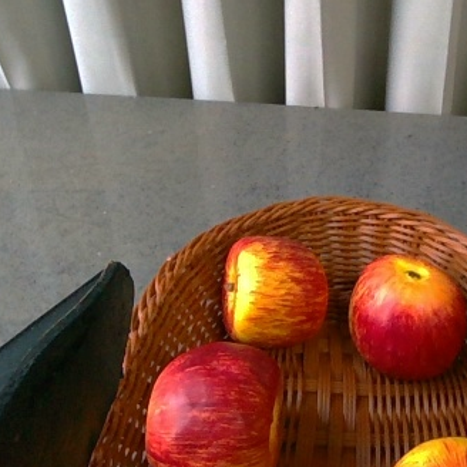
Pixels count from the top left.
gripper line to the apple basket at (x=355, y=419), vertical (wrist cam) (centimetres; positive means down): 22.0
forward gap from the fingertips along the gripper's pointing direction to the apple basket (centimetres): 13.1
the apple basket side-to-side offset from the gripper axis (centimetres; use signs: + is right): 2.0
